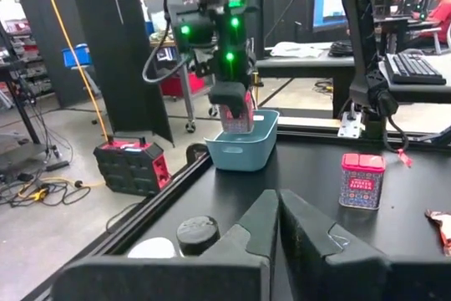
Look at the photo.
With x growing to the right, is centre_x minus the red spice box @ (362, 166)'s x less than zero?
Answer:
yes
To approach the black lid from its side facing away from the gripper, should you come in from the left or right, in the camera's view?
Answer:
left
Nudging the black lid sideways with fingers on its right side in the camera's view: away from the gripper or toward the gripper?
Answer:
away from the gripper
